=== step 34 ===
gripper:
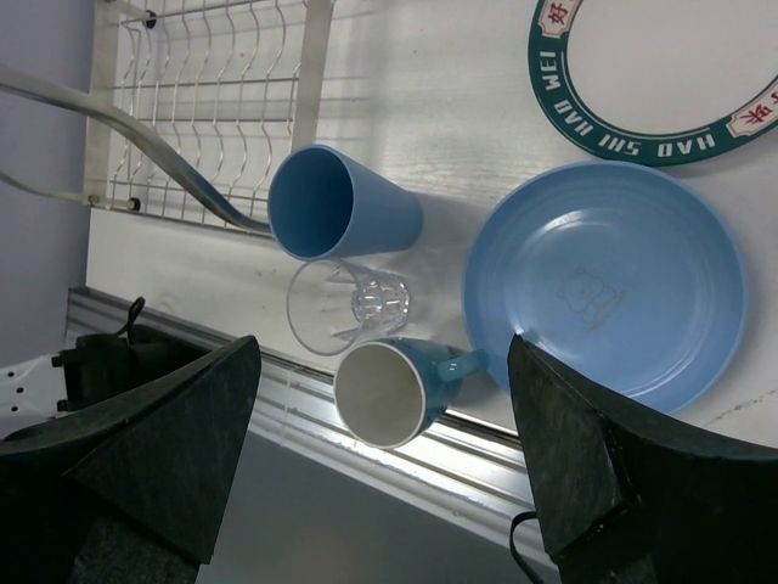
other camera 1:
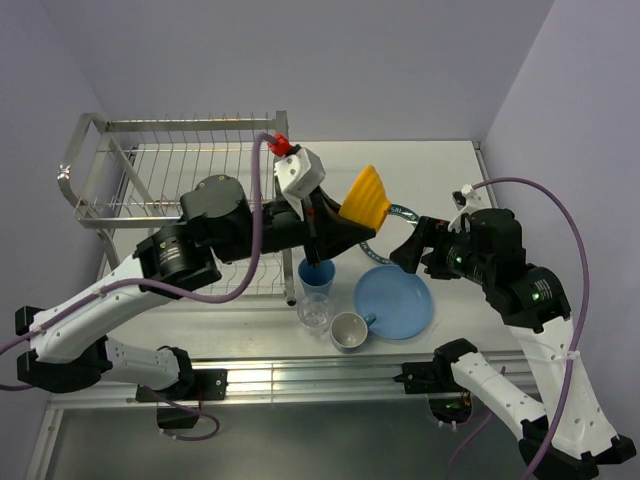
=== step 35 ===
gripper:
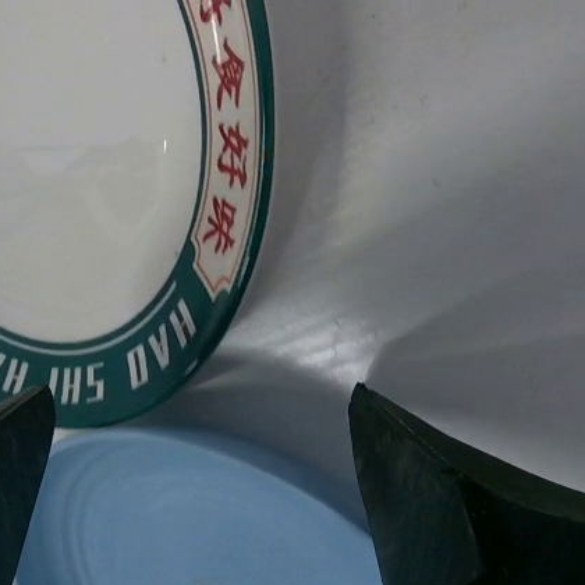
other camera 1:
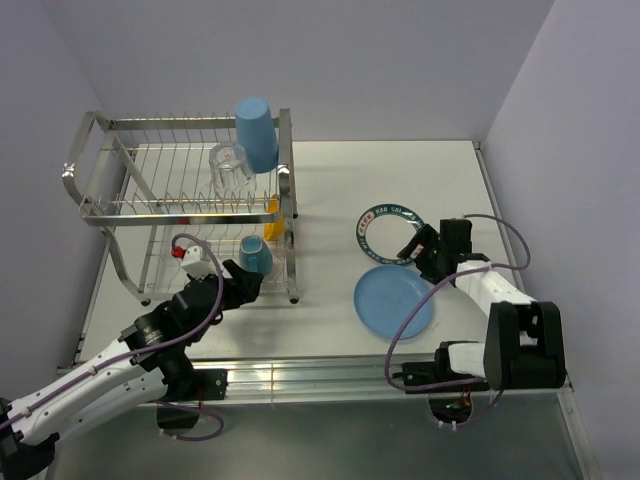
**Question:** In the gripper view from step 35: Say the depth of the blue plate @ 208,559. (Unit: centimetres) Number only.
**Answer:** 20.7

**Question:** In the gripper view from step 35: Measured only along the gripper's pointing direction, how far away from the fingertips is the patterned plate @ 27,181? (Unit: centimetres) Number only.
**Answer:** 7.1

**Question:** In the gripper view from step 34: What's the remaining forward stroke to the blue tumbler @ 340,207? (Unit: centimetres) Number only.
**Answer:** 25.2

